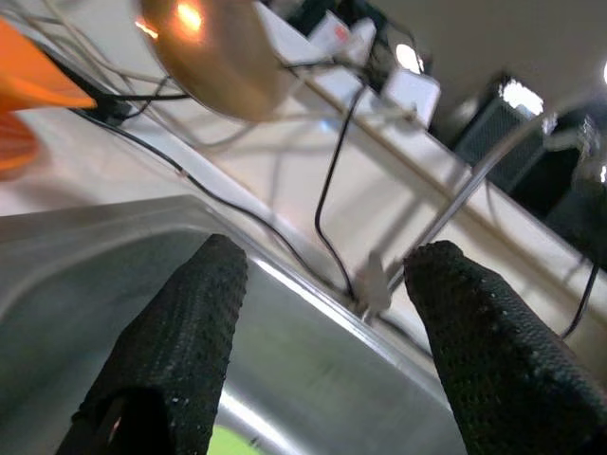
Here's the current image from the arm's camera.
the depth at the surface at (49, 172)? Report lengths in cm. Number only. 28.2
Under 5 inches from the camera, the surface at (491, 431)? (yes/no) Yes.
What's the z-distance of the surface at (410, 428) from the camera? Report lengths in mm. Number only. 452
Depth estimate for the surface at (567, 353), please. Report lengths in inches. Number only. 2.4
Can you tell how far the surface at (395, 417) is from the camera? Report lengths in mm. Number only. 455
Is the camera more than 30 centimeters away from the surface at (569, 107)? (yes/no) Yes.
